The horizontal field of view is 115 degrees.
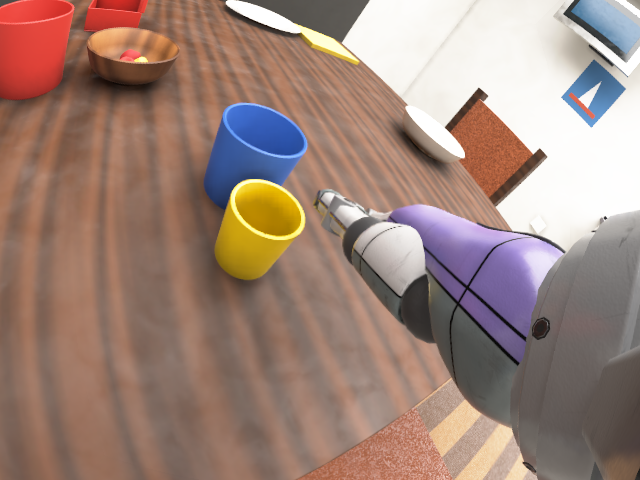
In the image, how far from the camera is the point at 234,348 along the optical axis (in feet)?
0.697

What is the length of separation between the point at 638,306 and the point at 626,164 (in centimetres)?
275.6

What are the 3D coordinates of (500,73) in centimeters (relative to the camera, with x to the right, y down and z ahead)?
(160.9, -148.4, 225.4)

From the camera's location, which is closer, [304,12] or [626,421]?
[626,421]

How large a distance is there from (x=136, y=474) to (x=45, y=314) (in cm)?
11.6

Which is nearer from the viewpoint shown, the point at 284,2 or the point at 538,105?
the point at 284,2

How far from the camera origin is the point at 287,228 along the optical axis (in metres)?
0.253

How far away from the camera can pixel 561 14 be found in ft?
4.690

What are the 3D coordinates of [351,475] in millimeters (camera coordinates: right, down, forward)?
(52, 391, 427)

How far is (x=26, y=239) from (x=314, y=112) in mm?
471

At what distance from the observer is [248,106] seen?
0.275 m

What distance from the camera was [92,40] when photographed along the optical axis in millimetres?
276

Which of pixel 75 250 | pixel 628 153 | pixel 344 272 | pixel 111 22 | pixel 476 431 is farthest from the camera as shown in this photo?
pixel 628 153

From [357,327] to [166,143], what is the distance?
0.269m

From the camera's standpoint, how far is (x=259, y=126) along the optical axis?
11.74 inches

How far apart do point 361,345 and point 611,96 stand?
9.189ft

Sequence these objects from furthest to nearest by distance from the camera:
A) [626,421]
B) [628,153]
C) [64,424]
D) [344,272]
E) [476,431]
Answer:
1. [628,153]
2. [476,431]
3. [344,272]
4. [64,424]
5. [626,421]

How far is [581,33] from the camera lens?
136.0 cm

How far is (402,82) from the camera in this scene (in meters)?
2.956

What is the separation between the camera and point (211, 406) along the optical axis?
17.8 cm

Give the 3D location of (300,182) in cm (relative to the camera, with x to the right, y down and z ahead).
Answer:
(-2.3, -6.8, 37.4)

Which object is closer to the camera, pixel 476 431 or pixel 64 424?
pixel 64 424

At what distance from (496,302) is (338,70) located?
88.3 centimetres
